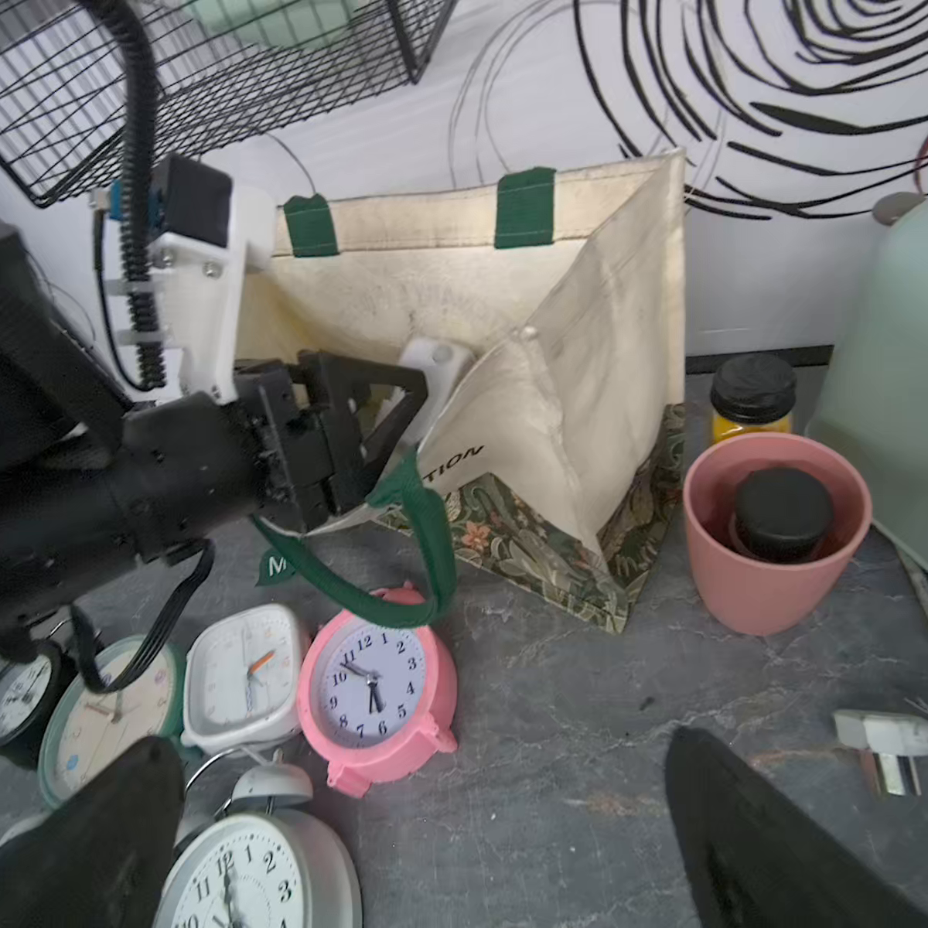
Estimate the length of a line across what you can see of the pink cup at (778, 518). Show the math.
Real span ≈ 9.9 cm
Opposite edges: (771, 433), (789, 627)
Span in pixels = sqrt((789 - 771)^2 + (627 - 433)^2) = 195 px
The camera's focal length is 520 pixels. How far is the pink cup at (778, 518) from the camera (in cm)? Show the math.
Depth = focal length * real span / span in pixels = 520 * 9.9 / 195 = 26.4 cm
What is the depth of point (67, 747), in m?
0.408
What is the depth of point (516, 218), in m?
0.300
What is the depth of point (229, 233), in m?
0.210
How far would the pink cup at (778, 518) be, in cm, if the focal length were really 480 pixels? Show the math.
Depth = focal length * real span / span in pixels = 480 * 9.9 / 195 = 24.4 cm
